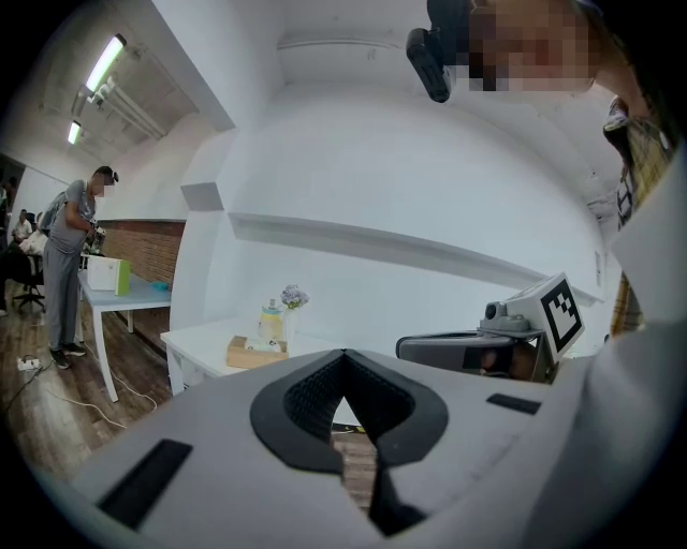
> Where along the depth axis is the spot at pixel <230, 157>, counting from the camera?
About 81 cm
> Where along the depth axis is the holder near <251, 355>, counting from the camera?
About 50 cm
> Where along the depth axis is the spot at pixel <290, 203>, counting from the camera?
About 92 cm
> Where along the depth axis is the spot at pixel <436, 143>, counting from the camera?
About 95 cm
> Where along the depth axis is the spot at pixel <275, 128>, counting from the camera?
About 100 cm
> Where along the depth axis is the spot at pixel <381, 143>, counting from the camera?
About 96 cm
